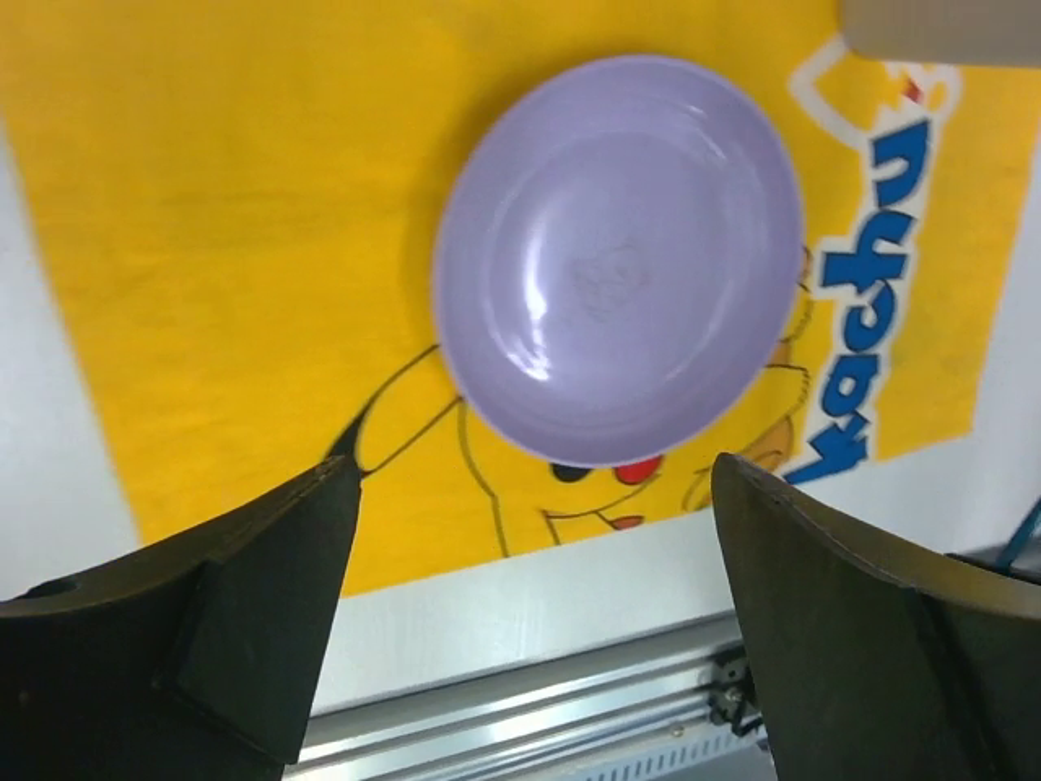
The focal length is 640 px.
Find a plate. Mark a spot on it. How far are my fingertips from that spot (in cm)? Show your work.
Where the fingertips would meet: at (532, 473), depth: about 14.9 cm
Plate: at (618, 262), depth: about 32.8 cm
Forward = object depth - fingertip depth = 32.8 - 14.9 = 17.9 cm
Right of the fingertips: about 4.6 cm
Down from the fingertips: about -8.6 cm
Straight-line distance = sqrt(forward^2 + right^2 + down^2) = sqrt(17.9^2 + 4.6^2 + (-8.6)^2) = 20.4 cm
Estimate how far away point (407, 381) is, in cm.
31.5
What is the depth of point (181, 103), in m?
0.24
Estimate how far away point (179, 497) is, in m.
0.30
